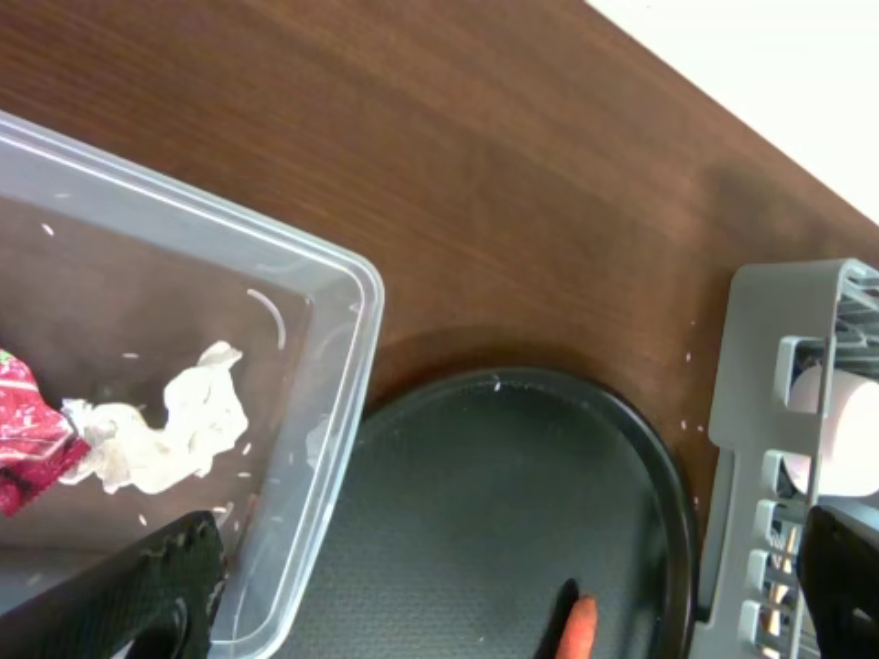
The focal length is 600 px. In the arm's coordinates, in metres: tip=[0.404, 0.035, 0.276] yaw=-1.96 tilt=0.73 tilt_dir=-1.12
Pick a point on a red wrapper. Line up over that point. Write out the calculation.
Red wrapper: pixel (4, 440)
Going straight down, the gripper lands at: (257, 412)
Gap right in the picture ≈ -0.110 m
Gap up in the picture ≈ -0.008 m
Picture right, in the arm's axes = (cos(yaw), sin(yaw)) = (cos(-1.96), sin(-1.96)) = (-0.379, -0.925)
Picture up, in the arm's axes = (-sin(yaw), cos(yaw)) = (0.925, -0.379)
Move = gap right × picture right + gap up × picture up = -0.110 × (-0.379, -0.925) + (-0.008) × (0.925, -0.379) = (0.034, 0.105) m
New position = tip + move = (0.404, 0.035) + (0.034, 0.105) = (0.438, 0.140) m
Distance to move = √(0.034² + 0.105²) = 0.110 m
Lined up to begin with (within 0.02 m)? 0.110 ≥ 0.02, so no
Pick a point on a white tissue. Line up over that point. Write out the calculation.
White tissue: pixel (141, 456)
Going straight down, the gripper lands at: (257, 412)
Gap right in the picture ≈ -0.055 m
Gap up in the picture ≈ -0.018 m
Picture right, in the arm's axes = (cos(yaw), sin(yaw)) = (cos(-1.96), sin(-1.96)) = (-0.379, -0.925)
Picture up, in the arm's axes = (-sin(yaw), cos(yaw)) = (0.925, -0.379)
Move = gap right × picture right + gap up × picture up = -0.055 × (-0.379, -0.925) + (-0.018) × (0.925, -0.379) = (0.004, 0.058) m
New position = tip + move = (0.404, 0.035) + (0.004, 0.058) = (0.408, 0.093) m
Distance to move = √(0.004² + 0.058²) = 0.058 m
Lined up to begin with (within 0.02 m)? 0.058 ≥ 0.02, so no
